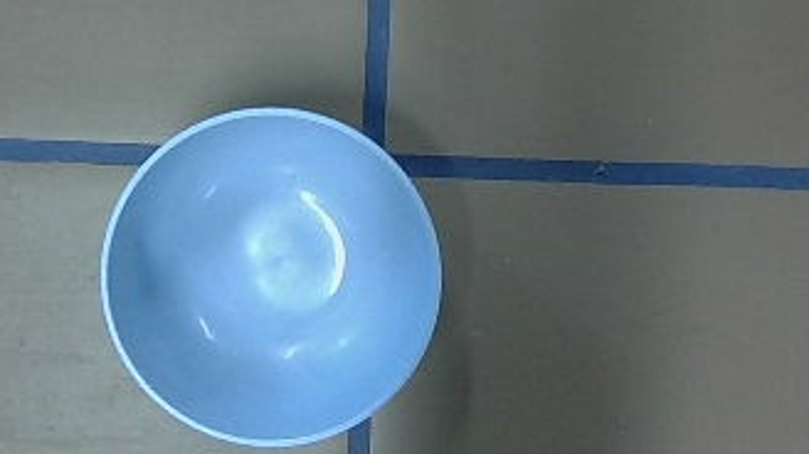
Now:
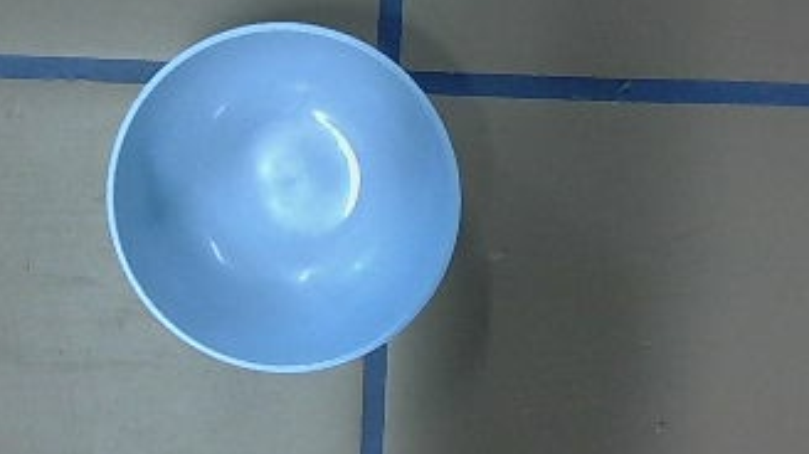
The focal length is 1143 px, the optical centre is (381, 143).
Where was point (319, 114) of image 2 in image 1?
[306, 195]
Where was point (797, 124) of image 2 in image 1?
[765, 206]
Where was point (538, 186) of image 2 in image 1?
[518, 265]
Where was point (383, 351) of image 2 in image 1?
[366, 427]
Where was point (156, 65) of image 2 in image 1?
[151, 148]
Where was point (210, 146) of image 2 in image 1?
[201, 226]
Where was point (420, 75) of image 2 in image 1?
[403, 158]
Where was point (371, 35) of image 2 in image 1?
[356, 120]
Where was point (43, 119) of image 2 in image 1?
[39, 200]
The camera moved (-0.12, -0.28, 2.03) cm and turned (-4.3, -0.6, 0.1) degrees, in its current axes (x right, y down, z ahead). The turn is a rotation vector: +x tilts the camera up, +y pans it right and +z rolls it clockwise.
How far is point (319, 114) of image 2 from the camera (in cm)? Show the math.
Match in image 1: (306, 195)
Lens distortion: small
With the camera's turn undone = (306, 195) rotated by (4.3, 0.6, -0.1) degrees = (318, 109)
Shift in y = 109 - 114 = -5 px, too small to triangulate
Depth by eye ≈ 48.7 cm
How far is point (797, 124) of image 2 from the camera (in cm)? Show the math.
Match in image 1: (765, 206)
Lens distortion: small
With the camera's turn undone = (765, 206) rotated by (4.3, 0.6, -0.1) degrees = (778, 120)
Shift in x = 778 - 797 = -19 px
Pixels from centre = 778 - 381 = 397 px
Depth = (focal length * move right - pixels from centre * move ahead) / shift = (1143 * (-0.12) - 397 * 2.03) / (-19) = (-137.16 - 805.91) / (-19) = -943.07 / (-19) = 49.6 cm
